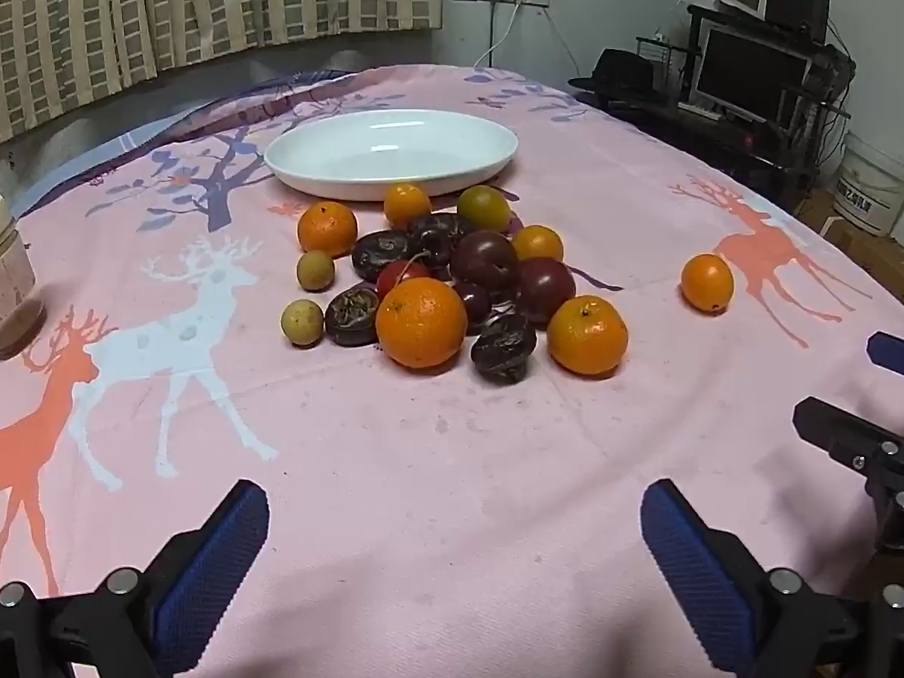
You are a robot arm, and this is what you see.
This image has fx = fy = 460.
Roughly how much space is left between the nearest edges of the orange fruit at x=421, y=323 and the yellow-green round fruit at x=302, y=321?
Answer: 38 millimeters
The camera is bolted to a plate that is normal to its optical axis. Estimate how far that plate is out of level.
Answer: 48 deg
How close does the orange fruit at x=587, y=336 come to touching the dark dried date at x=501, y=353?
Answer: 12 millimeters
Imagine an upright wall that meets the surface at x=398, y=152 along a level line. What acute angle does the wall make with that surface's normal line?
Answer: 3 deg
